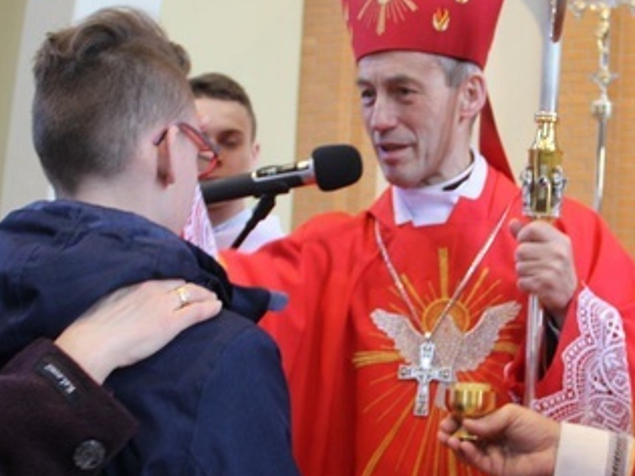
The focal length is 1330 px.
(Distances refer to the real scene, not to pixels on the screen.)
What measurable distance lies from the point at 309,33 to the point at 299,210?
126cm

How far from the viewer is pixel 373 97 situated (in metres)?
2.66

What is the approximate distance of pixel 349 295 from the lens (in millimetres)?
2645

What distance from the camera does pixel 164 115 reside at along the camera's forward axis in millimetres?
1771

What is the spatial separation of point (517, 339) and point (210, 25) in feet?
22.4

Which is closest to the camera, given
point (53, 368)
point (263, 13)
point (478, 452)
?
point (53, 368)

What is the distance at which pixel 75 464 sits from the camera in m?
1.48

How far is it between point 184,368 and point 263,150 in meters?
7.60

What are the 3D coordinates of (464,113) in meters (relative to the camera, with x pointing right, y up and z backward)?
(0.29, 0.25, -2.66)

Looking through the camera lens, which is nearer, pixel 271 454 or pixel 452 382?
pixel 271 454

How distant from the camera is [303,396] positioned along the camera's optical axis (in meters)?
2.62

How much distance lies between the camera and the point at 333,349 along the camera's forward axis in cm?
261

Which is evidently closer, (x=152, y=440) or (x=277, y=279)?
(x=152, y=440)

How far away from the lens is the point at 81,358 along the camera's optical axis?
60.3 inches

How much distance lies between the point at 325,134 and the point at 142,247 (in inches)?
288

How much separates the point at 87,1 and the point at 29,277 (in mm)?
4998

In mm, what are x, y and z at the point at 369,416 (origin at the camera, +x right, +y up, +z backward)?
(100, -341, -2536)

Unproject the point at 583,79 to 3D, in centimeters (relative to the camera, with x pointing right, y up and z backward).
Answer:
(164, 98, -812)

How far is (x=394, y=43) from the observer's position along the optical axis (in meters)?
2.69

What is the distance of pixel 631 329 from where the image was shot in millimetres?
2411

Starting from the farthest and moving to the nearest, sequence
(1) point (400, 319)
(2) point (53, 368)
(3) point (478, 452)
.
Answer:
(1) point (400, 319)
(3) point (478, 452)
(2) point (53, 368)

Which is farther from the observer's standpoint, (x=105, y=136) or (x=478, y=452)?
(x=478, y=452)

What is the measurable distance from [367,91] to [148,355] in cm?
120
